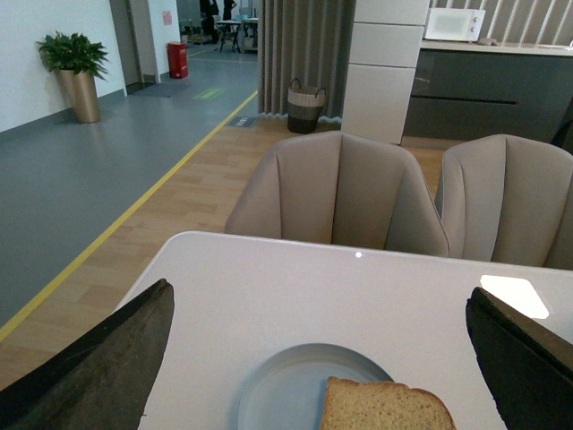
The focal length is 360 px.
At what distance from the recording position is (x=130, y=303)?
0.08 metres

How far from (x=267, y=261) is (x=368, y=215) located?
0.879 ft

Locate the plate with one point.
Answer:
(286, 390)

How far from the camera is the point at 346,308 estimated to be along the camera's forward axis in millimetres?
582

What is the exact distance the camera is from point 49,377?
2.46 inches

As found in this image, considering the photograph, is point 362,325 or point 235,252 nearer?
point 362,325

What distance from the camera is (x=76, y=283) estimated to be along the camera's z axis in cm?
161.9

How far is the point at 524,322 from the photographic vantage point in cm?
7.9

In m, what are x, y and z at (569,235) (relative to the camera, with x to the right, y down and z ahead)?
(0.660, 0.035, 0.823)

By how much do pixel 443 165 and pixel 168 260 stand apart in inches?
25.32

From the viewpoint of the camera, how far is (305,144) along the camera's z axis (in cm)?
78.6

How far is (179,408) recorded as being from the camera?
0.42 m

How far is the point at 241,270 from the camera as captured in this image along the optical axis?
66.2 centimetres

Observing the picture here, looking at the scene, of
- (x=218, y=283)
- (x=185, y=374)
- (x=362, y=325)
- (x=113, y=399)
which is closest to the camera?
(x=113, y=399)

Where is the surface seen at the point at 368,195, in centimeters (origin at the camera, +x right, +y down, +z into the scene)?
(18.4, -5.4, 79.9)

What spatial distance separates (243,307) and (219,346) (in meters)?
0.09

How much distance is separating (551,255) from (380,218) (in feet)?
1.46

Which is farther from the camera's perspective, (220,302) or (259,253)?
(259,253)
